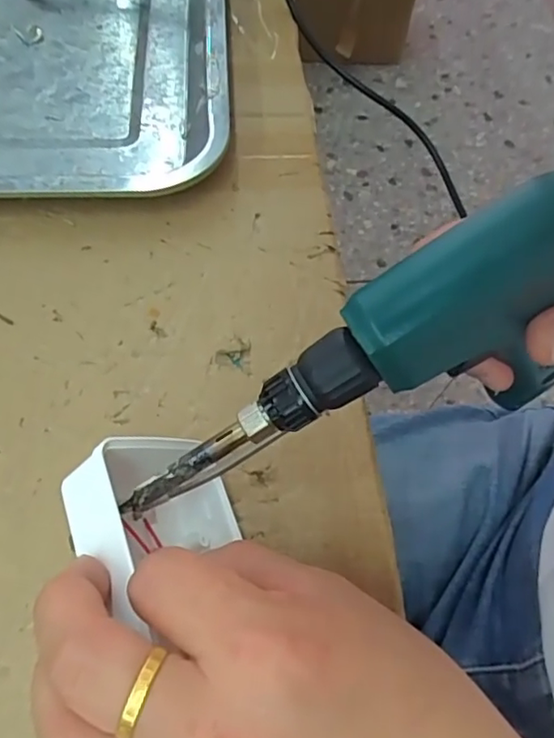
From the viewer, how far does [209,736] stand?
4.97 inches

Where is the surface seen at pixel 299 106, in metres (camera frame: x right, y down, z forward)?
(0.013, -0.156, 0.344)

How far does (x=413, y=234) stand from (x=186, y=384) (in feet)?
3.99

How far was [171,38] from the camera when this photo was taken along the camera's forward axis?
1.207 ft

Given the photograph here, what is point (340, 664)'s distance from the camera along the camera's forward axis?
137 mm

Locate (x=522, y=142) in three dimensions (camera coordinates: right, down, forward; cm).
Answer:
(66.8, -61.8, 157.8)

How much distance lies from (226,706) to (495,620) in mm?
264

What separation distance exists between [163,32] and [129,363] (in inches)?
9.49

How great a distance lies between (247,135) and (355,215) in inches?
42.98

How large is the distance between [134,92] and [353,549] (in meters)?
0.28

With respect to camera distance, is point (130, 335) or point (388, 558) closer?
point (388, 558)

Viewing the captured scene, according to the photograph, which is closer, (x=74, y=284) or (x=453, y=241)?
(x=453, y=241)

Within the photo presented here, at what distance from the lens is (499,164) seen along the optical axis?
152.3cm

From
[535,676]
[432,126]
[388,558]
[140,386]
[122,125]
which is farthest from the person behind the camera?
[432,126]

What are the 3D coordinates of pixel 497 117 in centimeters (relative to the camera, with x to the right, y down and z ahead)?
(62.4, -71.3, 164.0)

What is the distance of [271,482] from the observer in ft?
0.79

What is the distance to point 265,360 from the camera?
0.27 meters

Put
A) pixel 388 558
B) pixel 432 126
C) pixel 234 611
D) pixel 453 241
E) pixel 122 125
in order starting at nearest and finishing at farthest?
pixel 234 611 → pixel 453 241 → pixel 388 558 → pixel 122 125 → pixel 432 126

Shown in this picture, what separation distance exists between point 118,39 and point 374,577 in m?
0.34

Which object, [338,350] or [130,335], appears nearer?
[338,350]

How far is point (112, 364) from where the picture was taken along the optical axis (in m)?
0.26

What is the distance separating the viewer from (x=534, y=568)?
325mm

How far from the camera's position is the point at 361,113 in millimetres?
1580
